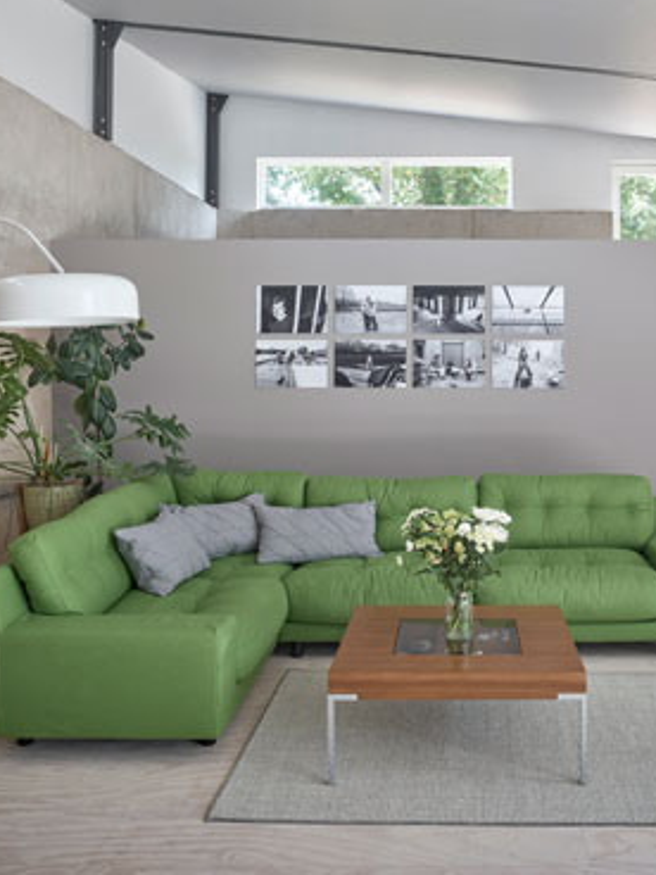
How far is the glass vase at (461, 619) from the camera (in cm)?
409.8
